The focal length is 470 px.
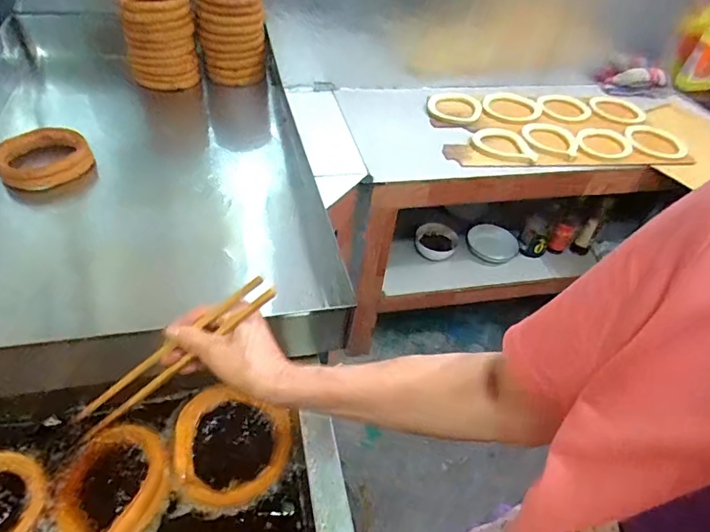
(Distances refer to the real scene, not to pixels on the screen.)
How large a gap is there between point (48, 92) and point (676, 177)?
1935mm

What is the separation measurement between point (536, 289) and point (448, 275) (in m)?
0.31

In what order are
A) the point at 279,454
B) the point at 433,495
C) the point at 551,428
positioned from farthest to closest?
the point at 433,495, the point at 279,454, the point at 551,428

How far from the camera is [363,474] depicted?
1.11 m

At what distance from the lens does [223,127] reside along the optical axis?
1370 mm

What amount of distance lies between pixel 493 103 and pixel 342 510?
55.95 inches

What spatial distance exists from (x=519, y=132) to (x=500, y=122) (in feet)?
0.24

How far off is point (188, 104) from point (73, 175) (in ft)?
2.42

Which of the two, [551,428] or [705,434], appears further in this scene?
[551,428]

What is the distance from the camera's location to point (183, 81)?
48.10 inches

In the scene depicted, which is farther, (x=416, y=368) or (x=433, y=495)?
(x=433, y=495)

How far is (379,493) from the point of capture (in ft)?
3.71

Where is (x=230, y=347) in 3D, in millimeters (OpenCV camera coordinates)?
(-112, 74, 419)

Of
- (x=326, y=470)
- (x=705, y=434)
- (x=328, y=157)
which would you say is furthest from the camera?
(x=328, y=157)

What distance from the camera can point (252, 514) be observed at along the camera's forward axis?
58.3 centimetres

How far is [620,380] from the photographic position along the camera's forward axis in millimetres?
247

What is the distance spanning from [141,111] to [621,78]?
5.728ft

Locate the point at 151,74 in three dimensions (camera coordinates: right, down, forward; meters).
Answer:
(-0.523, -0.492, 1.207)

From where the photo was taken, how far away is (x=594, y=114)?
158.7 cm

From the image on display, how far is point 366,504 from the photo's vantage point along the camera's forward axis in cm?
113.0

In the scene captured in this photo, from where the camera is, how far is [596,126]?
1513 millimetres

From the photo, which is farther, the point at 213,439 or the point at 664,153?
the point at 664,153

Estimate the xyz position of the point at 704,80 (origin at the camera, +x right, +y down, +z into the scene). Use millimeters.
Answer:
(1484, -787, 2023)
